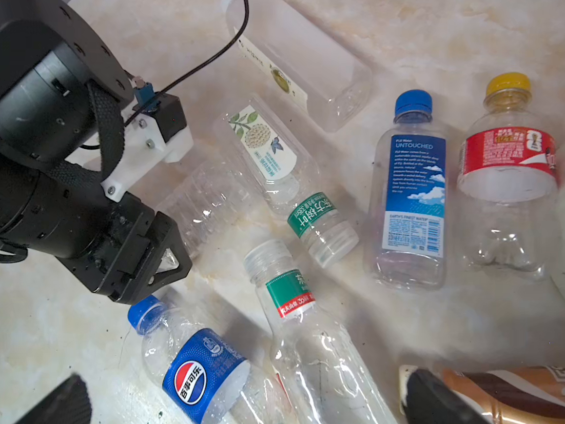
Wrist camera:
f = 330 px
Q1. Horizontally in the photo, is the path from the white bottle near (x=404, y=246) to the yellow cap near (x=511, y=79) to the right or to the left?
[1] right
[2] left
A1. 1

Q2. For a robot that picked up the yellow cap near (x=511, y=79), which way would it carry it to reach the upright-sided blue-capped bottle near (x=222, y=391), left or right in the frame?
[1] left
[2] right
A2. 1

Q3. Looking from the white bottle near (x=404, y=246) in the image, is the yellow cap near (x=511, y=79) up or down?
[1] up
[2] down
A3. 1

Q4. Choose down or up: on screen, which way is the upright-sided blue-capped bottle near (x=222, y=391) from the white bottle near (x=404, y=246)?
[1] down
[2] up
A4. 1

